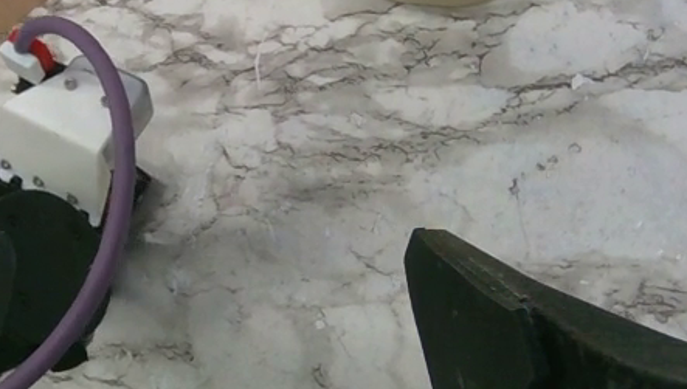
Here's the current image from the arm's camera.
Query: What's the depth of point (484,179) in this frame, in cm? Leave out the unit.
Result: 38.2
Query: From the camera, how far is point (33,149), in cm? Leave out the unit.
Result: 29.0
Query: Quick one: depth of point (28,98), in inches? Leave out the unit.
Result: 11.1
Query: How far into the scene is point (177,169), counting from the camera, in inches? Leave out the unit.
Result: 17.5
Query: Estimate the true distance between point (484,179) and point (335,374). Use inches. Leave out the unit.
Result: 5.4
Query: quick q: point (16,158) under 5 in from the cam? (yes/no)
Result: No
